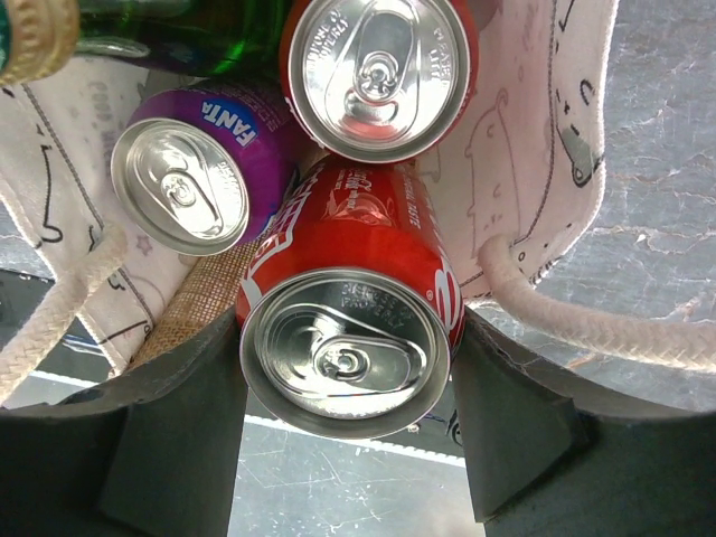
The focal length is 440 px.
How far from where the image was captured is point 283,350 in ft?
0.365

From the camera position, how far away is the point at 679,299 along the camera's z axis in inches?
12.04

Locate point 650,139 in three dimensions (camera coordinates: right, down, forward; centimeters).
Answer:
(16.7, -7.4, 24.6)

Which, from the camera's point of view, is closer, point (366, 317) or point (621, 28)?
point (366, 317)

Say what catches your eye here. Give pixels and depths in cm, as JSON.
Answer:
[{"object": "red beverage can", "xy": [347, 336], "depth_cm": 10.7}]

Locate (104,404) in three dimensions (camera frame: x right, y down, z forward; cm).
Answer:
(-4.1, 2.2, 7.0)

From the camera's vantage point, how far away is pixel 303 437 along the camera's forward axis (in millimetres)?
431

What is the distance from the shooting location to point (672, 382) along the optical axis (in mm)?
351

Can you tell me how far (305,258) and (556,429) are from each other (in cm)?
6.5

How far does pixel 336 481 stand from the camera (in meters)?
0.472

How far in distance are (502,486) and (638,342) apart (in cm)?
4.4

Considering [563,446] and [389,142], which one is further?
[389,142]

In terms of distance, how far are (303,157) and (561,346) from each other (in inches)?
10.52

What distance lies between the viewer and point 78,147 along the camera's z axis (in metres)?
0.143

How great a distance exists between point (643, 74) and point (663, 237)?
108 millimetres

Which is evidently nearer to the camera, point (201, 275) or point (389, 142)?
point (389, 142)

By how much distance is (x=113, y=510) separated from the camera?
0.223ft

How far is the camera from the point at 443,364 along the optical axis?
11.1 centimetres
